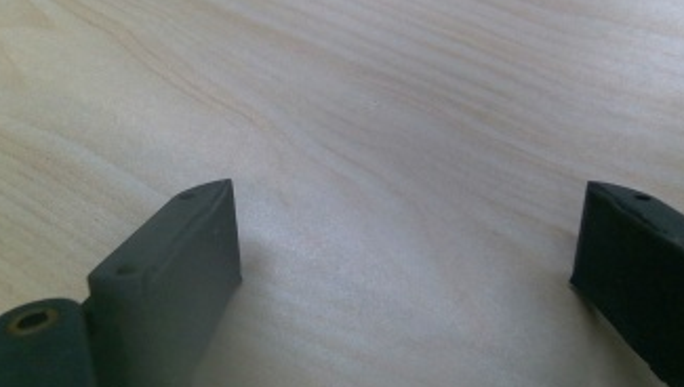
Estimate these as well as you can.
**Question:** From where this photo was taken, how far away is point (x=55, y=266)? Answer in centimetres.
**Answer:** 10.8 centimetres

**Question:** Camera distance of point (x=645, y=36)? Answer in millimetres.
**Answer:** 133 millimetres

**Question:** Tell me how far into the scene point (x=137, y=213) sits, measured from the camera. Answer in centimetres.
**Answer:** 11.4 centimetres

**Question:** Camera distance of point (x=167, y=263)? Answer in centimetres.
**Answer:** 6.4 centimetres

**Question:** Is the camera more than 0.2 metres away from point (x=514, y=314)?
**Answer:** No

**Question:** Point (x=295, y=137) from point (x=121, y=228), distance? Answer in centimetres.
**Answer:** 4.7 centimetres

